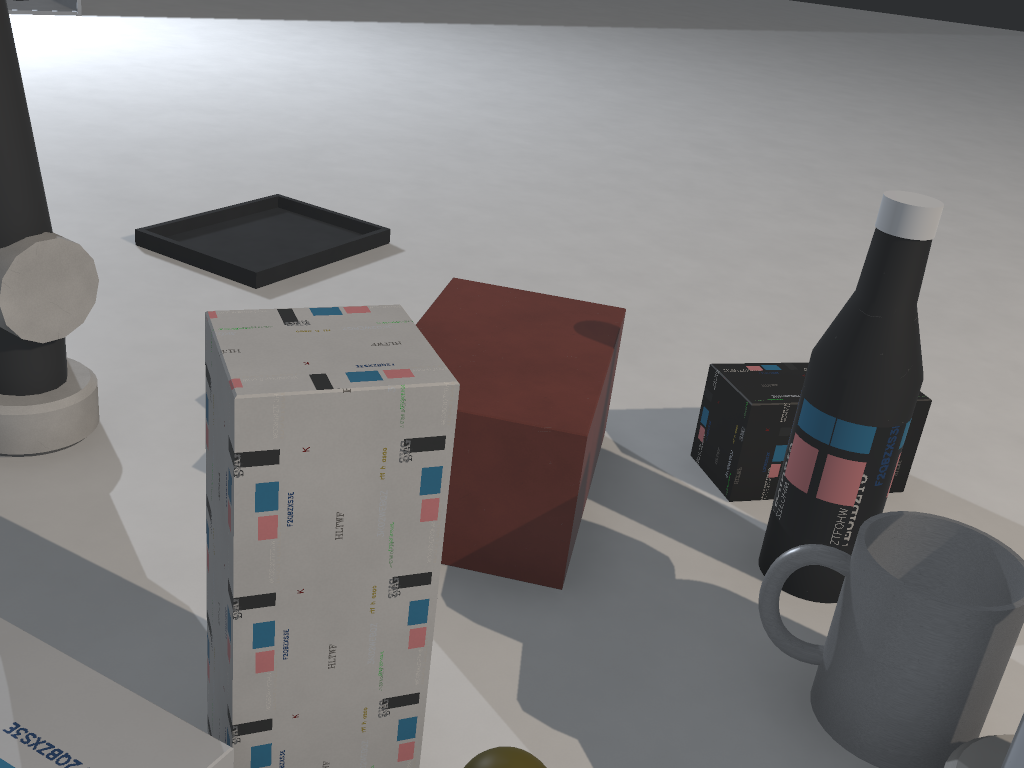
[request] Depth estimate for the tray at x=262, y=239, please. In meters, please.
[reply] Close to 1.067 m.
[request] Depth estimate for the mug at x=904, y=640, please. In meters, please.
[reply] Close to 0.478 m.
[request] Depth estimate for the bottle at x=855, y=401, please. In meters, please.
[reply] Close to 0.568 m.
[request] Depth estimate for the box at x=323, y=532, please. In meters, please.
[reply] Close to 0.368 m.
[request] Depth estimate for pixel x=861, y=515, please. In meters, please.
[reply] Close to 0.597 m.
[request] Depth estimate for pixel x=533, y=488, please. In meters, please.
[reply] Close to 0.579 m.
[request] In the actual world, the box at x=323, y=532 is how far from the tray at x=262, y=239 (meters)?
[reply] approx 0.748 m
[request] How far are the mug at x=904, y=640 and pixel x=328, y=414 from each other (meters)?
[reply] Roughly 0.286 m in a straight line.
